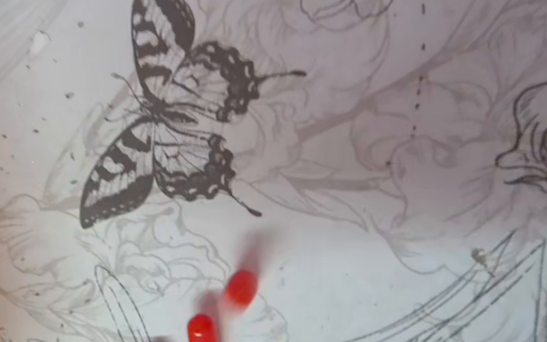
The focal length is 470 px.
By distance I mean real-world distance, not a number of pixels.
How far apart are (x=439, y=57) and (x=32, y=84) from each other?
0.459 feet

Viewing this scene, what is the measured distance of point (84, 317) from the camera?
167mm

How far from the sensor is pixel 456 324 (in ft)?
0.53

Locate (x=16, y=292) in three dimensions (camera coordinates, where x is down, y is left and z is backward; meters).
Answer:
(0.045, 0.102, -0.169)

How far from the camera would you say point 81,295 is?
167mm

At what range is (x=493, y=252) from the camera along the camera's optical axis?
16.1cm

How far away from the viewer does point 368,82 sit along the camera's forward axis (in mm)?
162

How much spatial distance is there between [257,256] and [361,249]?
0.109ft

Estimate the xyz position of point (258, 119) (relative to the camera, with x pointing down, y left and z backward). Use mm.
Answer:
(-16, 7, -164)

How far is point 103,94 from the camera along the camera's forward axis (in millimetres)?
166

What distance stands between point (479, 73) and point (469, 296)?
0.06 metres

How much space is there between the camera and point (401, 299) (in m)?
0.16

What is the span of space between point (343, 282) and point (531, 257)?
0.172ft

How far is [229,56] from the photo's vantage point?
0.540 ft

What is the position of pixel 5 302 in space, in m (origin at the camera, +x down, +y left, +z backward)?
(0.049, 0.107, -0.169)

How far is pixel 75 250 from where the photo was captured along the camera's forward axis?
16.7 cm

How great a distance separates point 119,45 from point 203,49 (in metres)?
0.03

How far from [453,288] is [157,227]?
96 millimetres
